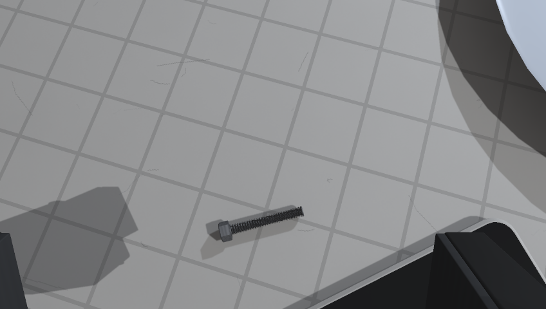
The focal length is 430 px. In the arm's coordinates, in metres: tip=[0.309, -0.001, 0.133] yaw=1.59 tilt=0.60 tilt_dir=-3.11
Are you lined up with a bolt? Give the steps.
Bolt: at (238, 228)
Spot straight below the gripper: (257, 272)
Error right in the image: about -0.008 m
Error up in the image: about 0.019 m
Image right, in the arm's axes = (cos(yaw), sin(yaw)) = (cos(1.59), sin(1.59)) = (-0.019, 1.000)
Image up, in the arm's axes = (-sin(yaw), cos(yaw)) = (-1.000, -0.019)
Move = error right * image right + error up * image up = -0.008 * (-0.019, 1.000) + 0.019 * (-1.000, -0.019) = (-0.019, -0.008) m
New position = tip + move = (0.309, -0.001) + (-0.019, -0.008) = (0.290, -0.009) m
Length of the move = sqrt((-0.019)^2 + (-0.008)^2) = 0.021 m
Lined up (within 0.02 m)? 0.021 >= 0.02, so no
